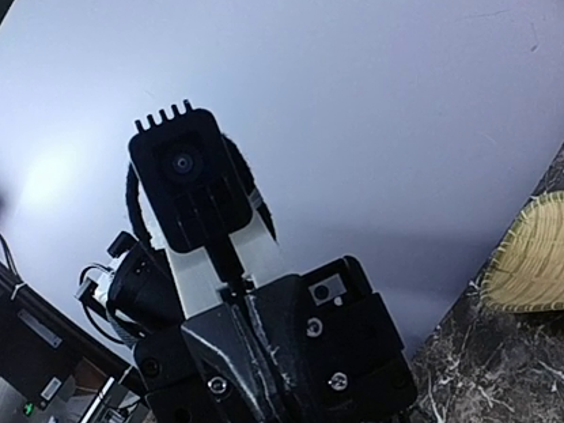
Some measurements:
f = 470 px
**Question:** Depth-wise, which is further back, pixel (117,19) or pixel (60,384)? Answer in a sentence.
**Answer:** Ranking pixel (117,19) and pixel (60,384) by depth, the farther comes out as pixel (60,384).

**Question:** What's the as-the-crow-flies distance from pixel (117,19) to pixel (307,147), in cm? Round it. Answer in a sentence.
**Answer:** Going straight from pixel (117,19) to pixel (307,147) covers 38 centimeters.

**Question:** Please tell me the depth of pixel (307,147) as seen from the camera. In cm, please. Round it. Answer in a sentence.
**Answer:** The estimated depth of pixel (307,147) from the camera is 71 centimeters.

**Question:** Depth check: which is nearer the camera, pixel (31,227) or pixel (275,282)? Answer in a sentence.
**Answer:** Of pixel (31,227) and pixel (275,282), the lower depth value goes to pixel (275,282).

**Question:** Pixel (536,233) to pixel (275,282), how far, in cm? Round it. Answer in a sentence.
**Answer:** The distance separating pixel (536,233) and pixel (275,282) is roughly 49 centimeters.

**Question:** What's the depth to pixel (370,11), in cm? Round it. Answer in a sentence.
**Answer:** The estimated depth of pixel (370,11) from the camera is 67 centimeters.

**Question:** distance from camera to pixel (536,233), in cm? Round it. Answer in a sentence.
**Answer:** Looking through the camera, pixel (536,233) is about 53 centimeters away.

